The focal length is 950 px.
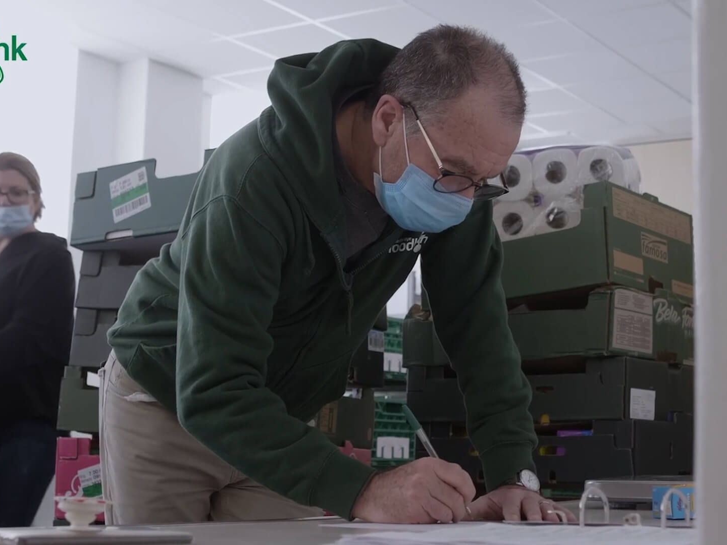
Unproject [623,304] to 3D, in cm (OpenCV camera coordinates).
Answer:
(53, 7, 195)

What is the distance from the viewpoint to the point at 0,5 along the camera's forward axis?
4.74m

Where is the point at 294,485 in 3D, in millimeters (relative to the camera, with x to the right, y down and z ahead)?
(-74, 226, 1006)

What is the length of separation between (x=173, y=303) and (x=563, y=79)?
4.87m

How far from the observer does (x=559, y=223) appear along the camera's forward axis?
212 centimetres

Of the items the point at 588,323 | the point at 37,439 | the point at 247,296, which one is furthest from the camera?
the point at 37,439

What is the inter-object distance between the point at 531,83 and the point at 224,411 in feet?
16.7

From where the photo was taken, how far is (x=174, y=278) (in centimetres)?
126

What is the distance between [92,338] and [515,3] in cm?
301

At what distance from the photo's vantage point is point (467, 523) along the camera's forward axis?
3.34 ft

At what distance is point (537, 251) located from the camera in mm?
2053

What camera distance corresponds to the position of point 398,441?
269 centimetres

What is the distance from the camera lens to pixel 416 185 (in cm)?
121

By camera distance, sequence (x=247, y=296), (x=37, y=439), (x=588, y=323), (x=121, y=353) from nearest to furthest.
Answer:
(x=247, y=296) < (x=121, y=353) < (x=588, y=323) < (x=37, y=439)

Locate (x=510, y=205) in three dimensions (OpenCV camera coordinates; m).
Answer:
(0.34, -0.15, 2.18)

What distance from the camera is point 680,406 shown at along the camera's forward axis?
2121mm

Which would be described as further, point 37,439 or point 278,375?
point 37,439

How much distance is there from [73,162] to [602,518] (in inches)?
177

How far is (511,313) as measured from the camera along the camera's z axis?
205cm

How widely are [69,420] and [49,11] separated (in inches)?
121

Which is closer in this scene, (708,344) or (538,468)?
(708,344)

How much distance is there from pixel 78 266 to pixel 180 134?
1.06m
